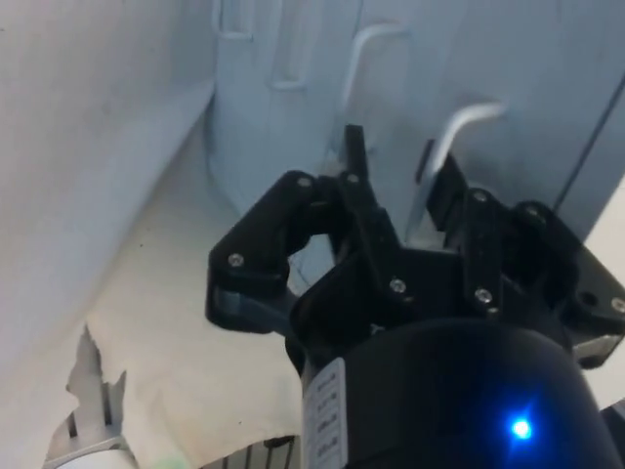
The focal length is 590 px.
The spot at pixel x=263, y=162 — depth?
The depth is 44 centimeters.
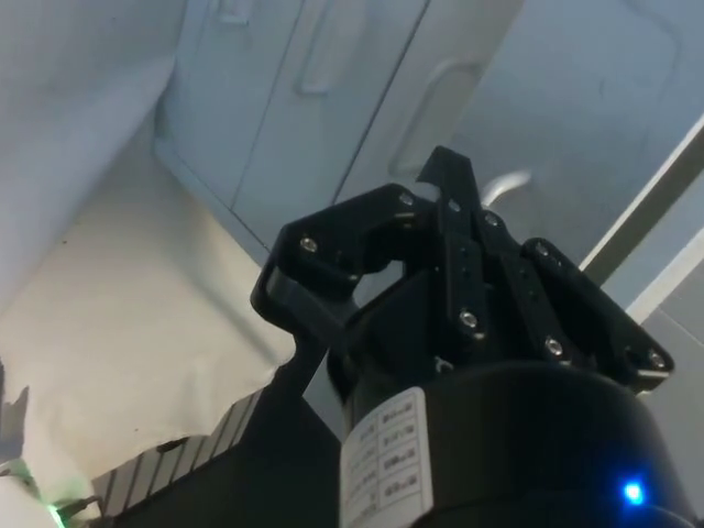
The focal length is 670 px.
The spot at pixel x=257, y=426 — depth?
The depth is 116 centimeters.
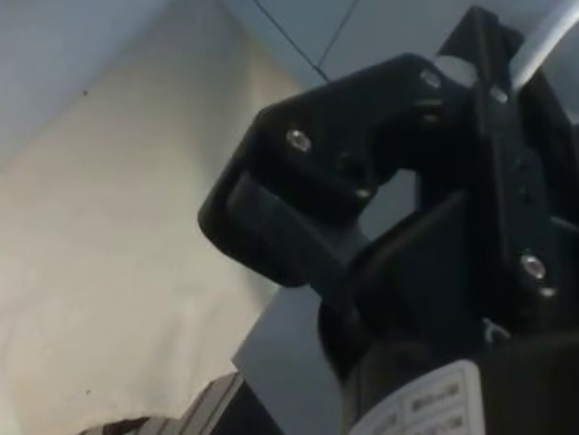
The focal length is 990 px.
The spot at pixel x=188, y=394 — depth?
The depth is 102 centimeters.
